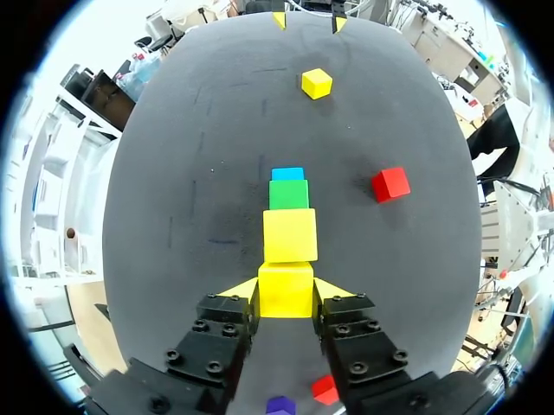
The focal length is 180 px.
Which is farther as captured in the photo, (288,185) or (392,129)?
(392,129)

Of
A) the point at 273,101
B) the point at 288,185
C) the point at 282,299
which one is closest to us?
the point at 282,299

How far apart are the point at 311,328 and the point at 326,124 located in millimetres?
250

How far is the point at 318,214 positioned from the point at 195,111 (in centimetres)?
23.7

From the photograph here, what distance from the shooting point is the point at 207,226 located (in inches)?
7.78

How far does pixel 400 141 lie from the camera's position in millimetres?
206

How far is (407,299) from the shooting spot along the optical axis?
173mm

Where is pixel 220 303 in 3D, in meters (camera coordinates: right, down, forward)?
(-0.032, 0.045, 0.078)

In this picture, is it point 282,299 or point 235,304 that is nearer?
point 235,304

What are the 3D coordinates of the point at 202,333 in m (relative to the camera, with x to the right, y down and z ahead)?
(-0.035, 0.052, 0.059)

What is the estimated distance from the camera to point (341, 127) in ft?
0.692

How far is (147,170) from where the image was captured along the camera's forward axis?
0.700 feet

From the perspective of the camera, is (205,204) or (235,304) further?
(205,204)

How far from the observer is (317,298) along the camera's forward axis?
0.303 feet

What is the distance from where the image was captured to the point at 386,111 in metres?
0.214

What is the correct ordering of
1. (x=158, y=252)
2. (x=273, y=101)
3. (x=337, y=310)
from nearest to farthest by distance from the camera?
1. (x=337, y=310)
2. (x=158, y=252)
3. (x=273, y=101)

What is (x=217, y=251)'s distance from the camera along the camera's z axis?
193 mm

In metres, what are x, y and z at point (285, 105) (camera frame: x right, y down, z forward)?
(0.000, -0.146, 0.220)

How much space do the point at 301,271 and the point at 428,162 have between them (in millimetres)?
247

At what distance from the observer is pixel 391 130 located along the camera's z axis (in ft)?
0.685

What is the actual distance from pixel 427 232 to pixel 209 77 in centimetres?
41.9

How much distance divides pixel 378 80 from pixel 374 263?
0.296 metres

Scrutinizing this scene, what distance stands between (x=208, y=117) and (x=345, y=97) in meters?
0.203
